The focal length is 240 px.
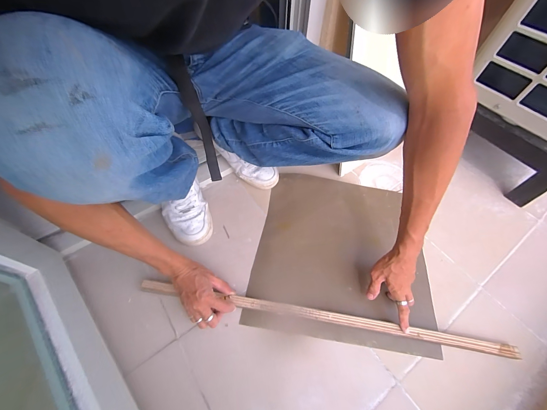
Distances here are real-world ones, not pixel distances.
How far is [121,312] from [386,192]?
2.324ft

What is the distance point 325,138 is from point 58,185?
0.336 metres

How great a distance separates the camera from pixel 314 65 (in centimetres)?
37.3

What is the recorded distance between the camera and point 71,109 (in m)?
0.141

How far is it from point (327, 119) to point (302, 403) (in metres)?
0.498

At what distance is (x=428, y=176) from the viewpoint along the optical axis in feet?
1.105

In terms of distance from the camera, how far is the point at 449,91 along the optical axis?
0.872ft

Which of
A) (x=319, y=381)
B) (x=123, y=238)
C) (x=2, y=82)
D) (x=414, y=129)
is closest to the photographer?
(x=2, y=82)

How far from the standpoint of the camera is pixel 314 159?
1.480 ft

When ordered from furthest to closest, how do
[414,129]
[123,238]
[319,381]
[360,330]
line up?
1. [360,330]
2. [319,381]
3. [123,238]
4. [414,129]

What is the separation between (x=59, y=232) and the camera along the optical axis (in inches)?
21.62

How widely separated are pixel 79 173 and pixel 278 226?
1.560 ft

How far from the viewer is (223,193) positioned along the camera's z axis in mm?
663

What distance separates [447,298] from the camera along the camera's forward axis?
0.539 meters

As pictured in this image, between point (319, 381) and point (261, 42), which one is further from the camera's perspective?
point (319, 381)

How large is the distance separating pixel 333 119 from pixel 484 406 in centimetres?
59.3

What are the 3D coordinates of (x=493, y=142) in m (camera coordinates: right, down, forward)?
(0.605, -0.174, 0.659)

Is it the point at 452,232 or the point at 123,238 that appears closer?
the point at 123,238

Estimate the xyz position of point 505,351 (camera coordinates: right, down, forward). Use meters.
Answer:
(0.463, 0.293, 0.477)

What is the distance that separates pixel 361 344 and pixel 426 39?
50.4 centimetres

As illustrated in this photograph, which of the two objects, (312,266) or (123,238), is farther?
(312,266)

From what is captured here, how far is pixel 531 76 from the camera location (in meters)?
0.538

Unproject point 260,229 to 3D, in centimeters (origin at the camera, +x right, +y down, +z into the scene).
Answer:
(-3.2, 6.1, 60.2)
